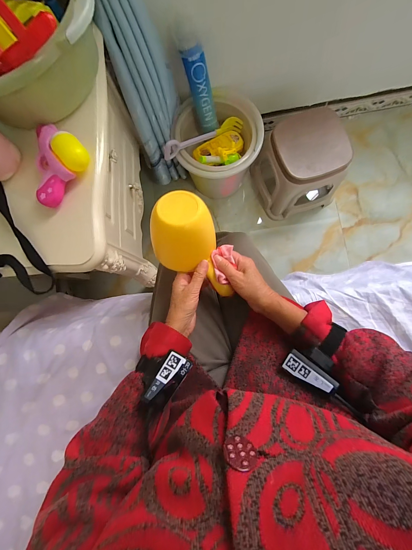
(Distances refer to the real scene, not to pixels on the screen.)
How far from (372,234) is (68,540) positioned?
1168mm

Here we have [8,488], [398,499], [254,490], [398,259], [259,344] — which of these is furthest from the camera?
[398,259]

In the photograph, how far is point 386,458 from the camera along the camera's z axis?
6.50 inches

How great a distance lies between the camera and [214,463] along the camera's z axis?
20.6cm

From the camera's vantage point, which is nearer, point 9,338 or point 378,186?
point 9,338

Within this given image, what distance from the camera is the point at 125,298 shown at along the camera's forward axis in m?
0.586

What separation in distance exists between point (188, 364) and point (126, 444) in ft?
0.386

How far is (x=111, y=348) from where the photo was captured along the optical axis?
0.468 meters

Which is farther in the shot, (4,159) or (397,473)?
(4,159)

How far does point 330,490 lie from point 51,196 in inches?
19.98

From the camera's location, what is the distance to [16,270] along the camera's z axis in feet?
1.298

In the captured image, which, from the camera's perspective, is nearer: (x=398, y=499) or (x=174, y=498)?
(x=398, y=499)

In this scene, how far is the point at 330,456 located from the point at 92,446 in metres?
0.263

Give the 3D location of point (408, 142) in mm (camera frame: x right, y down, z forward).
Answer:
(857, -559, 984)

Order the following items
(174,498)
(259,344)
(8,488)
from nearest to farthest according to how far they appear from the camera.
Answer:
(174,498) → (259,344) → (8,488)

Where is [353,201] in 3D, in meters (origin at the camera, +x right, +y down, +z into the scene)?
(0.613, -0.304, 0.966)

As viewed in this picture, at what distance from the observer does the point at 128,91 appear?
0.583 metres

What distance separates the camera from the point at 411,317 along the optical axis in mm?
450

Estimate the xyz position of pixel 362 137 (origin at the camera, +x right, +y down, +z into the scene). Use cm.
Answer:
(68.3, -60.1, 101.5)

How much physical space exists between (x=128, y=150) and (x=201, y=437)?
74.7 centimetres

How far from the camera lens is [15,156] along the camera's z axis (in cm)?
41.6

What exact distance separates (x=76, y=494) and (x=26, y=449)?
0.321 meters

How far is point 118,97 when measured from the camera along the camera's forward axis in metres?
0.620
